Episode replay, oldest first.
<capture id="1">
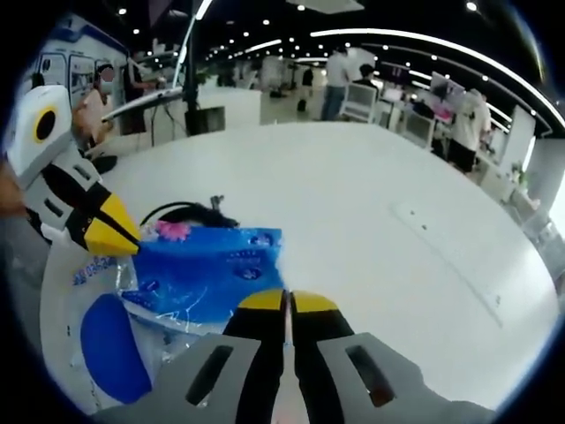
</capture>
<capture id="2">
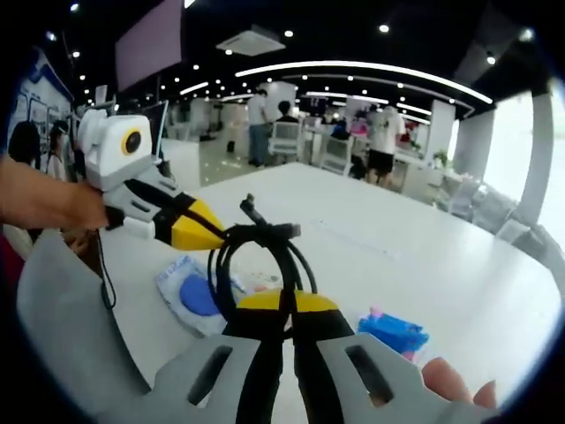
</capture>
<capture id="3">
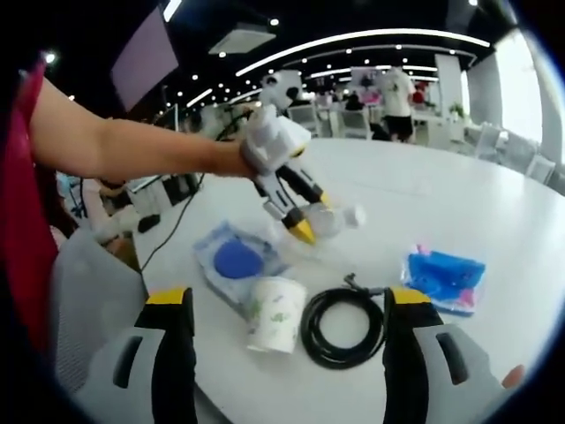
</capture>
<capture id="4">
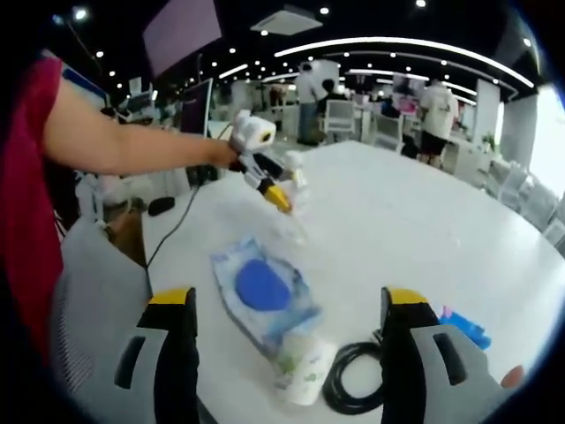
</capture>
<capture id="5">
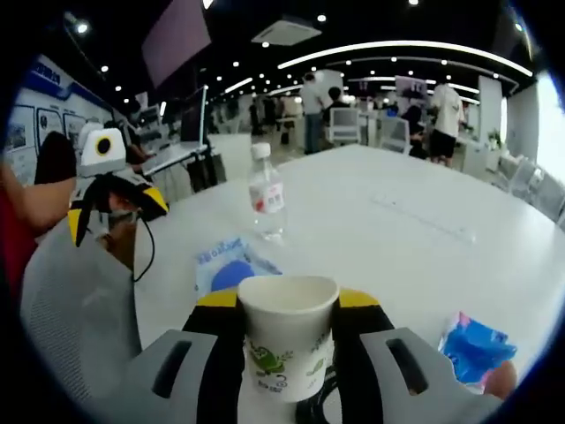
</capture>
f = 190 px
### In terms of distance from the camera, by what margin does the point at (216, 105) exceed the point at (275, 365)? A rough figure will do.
~406 cm

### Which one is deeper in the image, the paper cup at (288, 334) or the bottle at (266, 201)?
The bottle

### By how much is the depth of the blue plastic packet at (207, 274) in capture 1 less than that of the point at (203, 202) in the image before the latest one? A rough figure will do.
41 cm

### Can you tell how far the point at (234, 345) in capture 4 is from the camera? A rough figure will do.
~20 cm

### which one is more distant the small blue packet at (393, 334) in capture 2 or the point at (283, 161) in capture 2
The point at (283, 161) in capture 2

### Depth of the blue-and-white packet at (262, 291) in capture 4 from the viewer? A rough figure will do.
~27 cm

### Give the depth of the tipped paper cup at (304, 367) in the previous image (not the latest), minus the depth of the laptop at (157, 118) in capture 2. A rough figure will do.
-43 cm

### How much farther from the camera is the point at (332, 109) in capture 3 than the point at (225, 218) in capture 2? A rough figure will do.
267 cm

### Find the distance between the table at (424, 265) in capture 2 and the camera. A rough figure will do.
~40 cm

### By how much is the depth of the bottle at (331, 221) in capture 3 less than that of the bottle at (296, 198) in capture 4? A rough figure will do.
8 cm

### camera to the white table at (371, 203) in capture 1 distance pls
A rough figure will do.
~26 cm

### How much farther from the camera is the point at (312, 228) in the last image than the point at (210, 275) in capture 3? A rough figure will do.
8 cm

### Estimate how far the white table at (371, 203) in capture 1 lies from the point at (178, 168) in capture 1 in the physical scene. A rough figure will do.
~34 cm

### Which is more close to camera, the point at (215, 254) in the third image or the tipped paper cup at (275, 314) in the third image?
The tipped paper cup at (275, 314) in the third image

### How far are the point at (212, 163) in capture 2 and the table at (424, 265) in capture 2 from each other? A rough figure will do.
~415 cm

